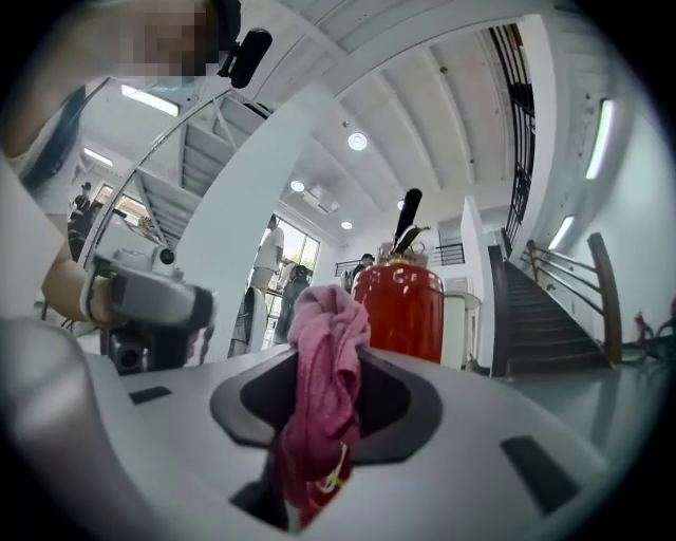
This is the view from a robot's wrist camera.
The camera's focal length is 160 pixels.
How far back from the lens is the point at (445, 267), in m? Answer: Roughly 4.352 m
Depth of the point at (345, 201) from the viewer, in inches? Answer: Roughly 249.7 in
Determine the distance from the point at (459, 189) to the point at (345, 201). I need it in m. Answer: Roughly 4.428 m
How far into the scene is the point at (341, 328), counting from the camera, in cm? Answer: Roughly 9.9 cm
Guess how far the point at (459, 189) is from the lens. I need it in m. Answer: Roughly 4.563 m
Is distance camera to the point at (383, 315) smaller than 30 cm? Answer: Yes
